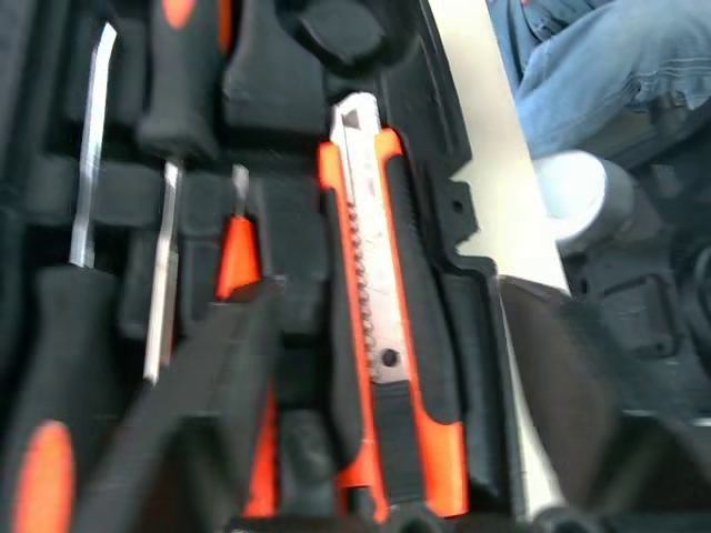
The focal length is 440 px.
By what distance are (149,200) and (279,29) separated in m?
0.082

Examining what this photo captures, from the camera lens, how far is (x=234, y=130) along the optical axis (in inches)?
5.66

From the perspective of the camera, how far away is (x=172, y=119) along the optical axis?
0.131 metres

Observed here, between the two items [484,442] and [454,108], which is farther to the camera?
[454,108]

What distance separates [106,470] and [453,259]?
0.107 m

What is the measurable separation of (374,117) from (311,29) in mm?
47

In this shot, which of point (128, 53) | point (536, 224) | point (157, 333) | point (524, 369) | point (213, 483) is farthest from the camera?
point (536, 224)

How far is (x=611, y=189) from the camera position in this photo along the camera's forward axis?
34.5cm

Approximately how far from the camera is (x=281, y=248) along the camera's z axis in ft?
0.422

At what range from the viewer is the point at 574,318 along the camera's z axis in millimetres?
77

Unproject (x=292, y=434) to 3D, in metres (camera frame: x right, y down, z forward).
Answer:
(-0.016, 0.045, 0.117)

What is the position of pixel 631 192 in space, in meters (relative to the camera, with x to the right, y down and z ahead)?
(0.234, -0.063, 0.367)

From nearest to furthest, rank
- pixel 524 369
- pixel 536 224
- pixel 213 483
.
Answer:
pixel 213 483, pixel 524 369, pixel 536 224

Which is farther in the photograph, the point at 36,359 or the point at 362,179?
the point at 362,179

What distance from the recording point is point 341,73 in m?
0.164

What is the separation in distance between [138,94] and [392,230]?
9.3 cm

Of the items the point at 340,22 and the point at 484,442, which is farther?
the point at 340,22

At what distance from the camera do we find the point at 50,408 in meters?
0.099

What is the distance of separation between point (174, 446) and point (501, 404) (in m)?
0.096

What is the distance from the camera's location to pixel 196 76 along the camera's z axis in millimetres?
138

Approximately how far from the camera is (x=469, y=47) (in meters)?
0.214

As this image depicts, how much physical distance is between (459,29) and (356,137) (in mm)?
112

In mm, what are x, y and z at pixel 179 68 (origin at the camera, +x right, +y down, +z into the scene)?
(-55, -62, 136)
